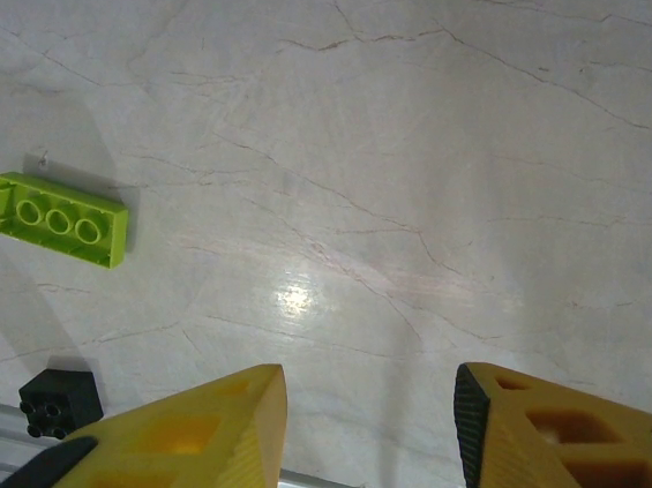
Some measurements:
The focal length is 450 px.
Input: Left or right: which lateral move takes the gripper toward the black lego at (55,398)?
Output: Left.
Input: To land on the black lego at (55,398), should the green lego at (64,219) move up or down on screen?
Output: Down.
Input: Would a 5.8 inches forward shift leave the gripper's fingertips short of the black lego at (55,398)? Return a boolean.
Output: False
Input: If I jog the gripper right, will it be heading toward the green lego at (64,219)? Return a boolean.
Output: False
